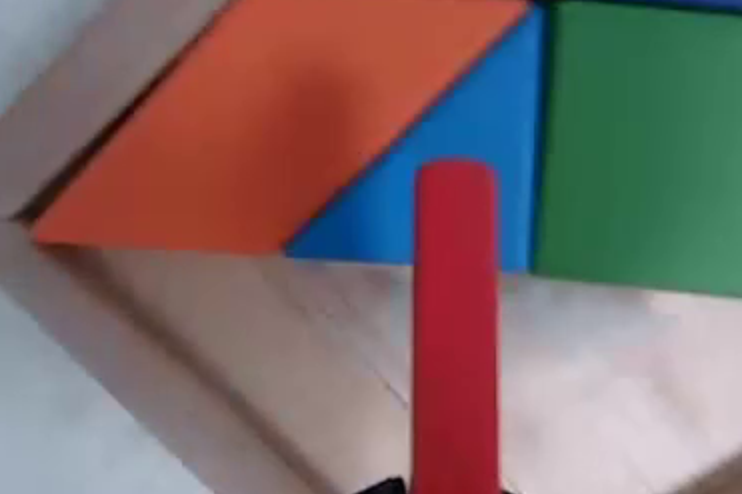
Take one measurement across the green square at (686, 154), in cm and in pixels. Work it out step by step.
Real span ≈ 4.0 cm
Endpoints: (673, 288), (701, 12)
Span in the image = √((701 - 673)² + (288 - 12)²) = 277 px
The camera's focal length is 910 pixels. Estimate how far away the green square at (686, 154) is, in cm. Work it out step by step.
Distance = focal length · real span / span in the image = 910 · 4.0 / 277 = 13.1 cm
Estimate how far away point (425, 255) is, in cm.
10.4
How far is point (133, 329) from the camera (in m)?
0.149
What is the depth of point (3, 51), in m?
0.138
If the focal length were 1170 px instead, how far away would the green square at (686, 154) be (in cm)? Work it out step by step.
Distance = focal length · real span / span in the image = 1170 · 4.0 / 277 = 16.9 cm
